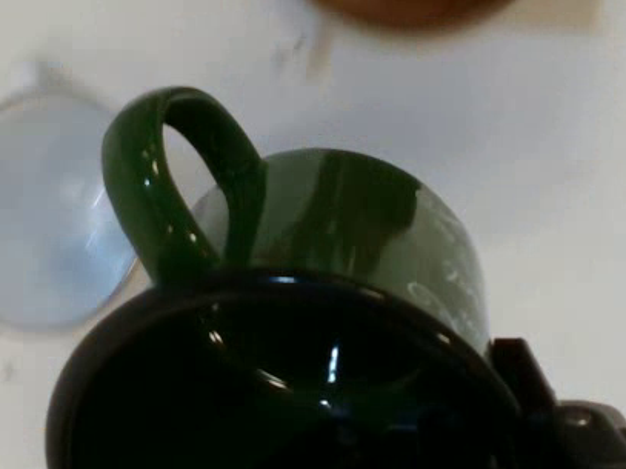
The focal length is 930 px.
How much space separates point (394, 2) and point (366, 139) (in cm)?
6.6

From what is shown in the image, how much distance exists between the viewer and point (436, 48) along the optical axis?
1.430 ft

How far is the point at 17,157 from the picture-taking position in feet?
1.418

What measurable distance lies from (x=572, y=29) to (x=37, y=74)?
292 mm

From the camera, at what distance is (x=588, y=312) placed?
0.391m

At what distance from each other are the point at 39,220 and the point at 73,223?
24 mm

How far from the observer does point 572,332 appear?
39.3 centimetres

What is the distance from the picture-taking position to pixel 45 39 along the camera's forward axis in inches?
20.83

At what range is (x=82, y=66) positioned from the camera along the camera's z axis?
516 millimetres

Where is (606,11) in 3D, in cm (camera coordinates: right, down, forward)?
(12.8, -9.7, 40.7)

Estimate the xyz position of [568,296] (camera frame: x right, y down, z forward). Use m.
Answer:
(0.108, 0.026, 0.395)

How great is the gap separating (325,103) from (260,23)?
0.059 metres

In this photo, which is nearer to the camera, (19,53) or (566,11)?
(566,11)

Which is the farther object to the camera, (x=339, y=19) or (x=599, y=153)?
(x=339, y=19)

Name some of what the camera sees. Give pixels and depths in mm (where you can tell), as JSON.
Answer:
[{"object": "white mug", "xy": [25, 226], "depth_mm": 445}, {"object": "green mug", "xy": [334, 328]}]

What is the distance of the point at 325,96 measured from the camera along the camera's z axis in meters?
0.454

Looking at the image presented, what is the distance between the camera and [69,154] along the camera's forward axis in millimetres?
459

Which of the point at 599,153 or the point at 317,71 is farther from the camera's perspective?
the point at 317,71
